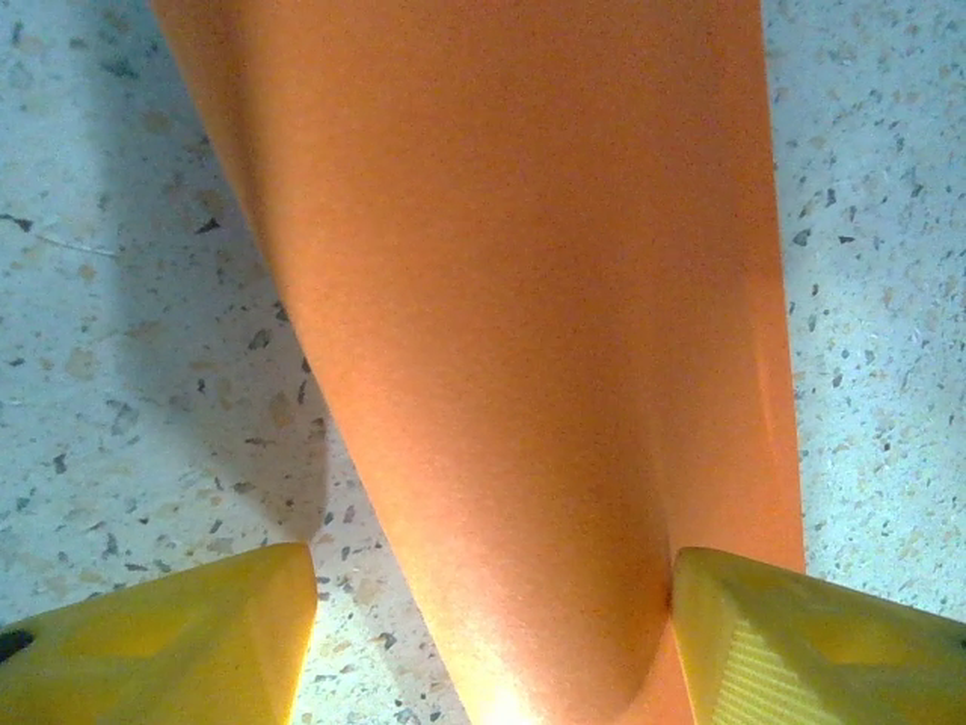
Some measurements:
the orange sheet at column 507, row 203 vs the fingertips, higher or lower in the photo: Higher.
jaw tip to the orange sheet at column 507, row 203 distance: 57 mm.
